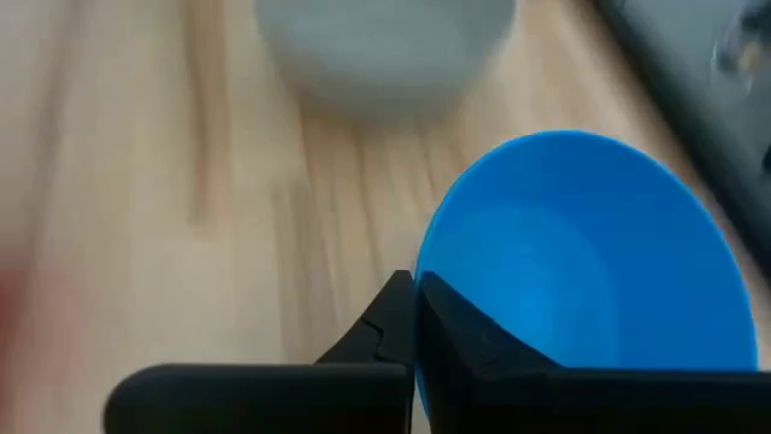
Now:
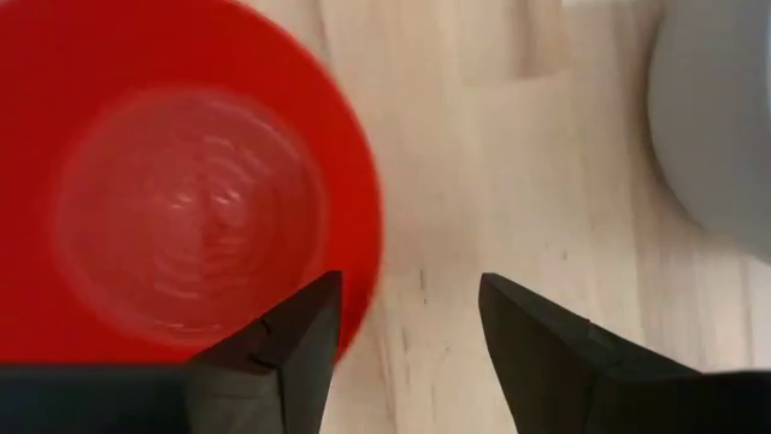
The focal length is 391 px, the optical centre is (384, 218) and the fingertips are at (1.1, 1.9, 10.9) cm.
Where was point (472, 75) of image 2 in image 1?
[151, 212]
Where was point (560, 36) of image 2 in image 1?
[229, 202]
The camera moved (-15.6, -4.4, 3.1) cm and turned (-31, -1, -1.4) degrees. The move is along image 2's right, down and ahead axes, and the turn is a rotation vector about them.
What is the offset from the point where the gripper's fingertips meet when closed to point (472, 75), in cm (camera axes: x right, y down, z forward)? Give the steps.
Same point in image 1: (151, 212)
Lens distortion: small
Without the rotation = (151, 212) rotated by (31, 1, 1.4) degrees = (122, -31)
Disparity in x = 122 - 472 = -350 px
Pixels from centre = 122 - 384 = -262 px
Depth = (focal length * move right - pixels from centre * move ahead) / disparity = (391 * (-15.6) - (-262) * 3.1) / (-350) = (-6099.6 - (-812.2)) / (-350) = -5287.4 / (-350) = 15.1 cm
Right of the camera = (x - centre x) * depth / focal length = (472 - 384) * 15.1 / 391 = 3.4 cm
Down from the camera = (y - centre y) * depth / focal length = (75 - 218) * 15.1 / 391 = -5.5 cm
From the fingertips = (right, down, depth) - fingertips = (3.4, -5.5, 15.1) - (1.1, 1.9, 10.9) = (2.3, -7.4, 4.2) cm
Is that point where the fingertips would close? no
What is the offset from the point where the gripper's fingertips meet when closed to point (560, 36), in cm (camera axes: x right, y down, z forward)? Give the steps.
Same point in image 1: (229, 202)
Lens distortion: small
Without the rotation = (229, 202) rotated by (31, 1, 1.4) degrees = (211, -43)
Disparity in x = 211 - 560 = -349 px
Pixels from centre = 211 - 384 = -173 px
Depth = (focal length * move right - pixels from centre * move ahead) / disparity = (391 * (-15.6) - (-173) * 3.1) / (-349) = (-6099.6 - (-536.3)) / (-349) = -5563.3 / (-349) = 15.9 cm
Right of the camera = (x - centre x) * depth / focal length = (560 - 384) * 15.9 / 391 = 7.2 cm
Down from the camera = (y - centre y) * depth / focal length = (36 - 218) * 15.9 / 391 = -7.4 cm
From the fingertips = (right, down, depth) - fingertips = (7.2, -7.4, 15.9) - (1.1, 1.9, 10.9) = (6.1, -9.3, 5.0) cm
Is that point where the fingertips would close? no
